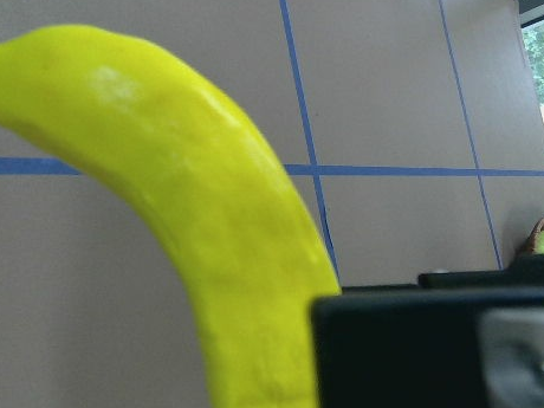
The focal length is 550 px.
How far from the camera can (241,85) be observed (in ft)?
1.55

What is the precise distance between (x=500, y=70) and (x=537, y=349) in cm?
103.6

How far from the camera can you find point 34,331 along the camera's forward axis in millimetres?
297

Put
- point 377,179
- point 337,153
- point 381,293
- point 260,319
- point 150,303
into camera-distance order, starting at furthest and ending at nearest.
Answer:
1. point 377,179
2. point 337,153
3. point 150,303
4. point 260,319
5. point 381,293

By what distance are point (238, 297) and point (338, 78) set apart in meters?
0.51

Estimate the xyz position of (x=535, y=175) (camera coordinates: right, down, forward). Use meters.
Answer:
(0.472, -0.051, 1.018)

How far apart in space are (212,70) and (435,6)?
51.8 cm

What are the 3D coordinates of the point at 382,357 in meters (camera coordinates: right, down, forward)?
(0.015, 0.021, 0.075)

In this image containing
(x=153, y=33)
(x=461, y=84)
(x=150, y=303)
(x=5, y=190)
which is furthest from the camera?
(x=461, y=84)

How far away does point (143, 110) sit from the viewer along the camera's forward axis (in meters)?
0.11

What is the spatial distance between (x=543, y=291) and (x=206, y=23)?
422 millimetres

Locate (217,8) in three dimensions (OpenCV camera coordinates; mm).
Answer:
(-47, -166, 467)

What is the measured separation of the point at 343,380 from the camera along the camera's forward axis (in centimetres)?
7.6

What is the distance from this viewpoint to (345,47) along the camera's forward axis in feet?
2.01

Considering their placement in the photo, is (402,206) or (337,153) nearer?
(337,153)

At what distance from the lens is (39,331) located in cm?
29.9

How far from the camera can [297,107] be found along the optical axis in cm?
52.5

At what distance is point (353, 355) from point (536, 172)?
3.491ft

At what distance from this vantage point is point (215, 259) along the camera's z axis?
0.11 metres

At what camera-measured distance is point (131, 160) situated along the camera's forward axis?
0.368ft

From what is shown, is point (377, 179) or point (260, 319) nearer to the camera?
point (260, 319)

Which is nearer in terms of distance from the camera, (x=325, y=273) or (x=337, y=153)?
(x=325, y=273)

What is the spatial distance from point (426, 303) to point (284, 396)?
0.04 metres
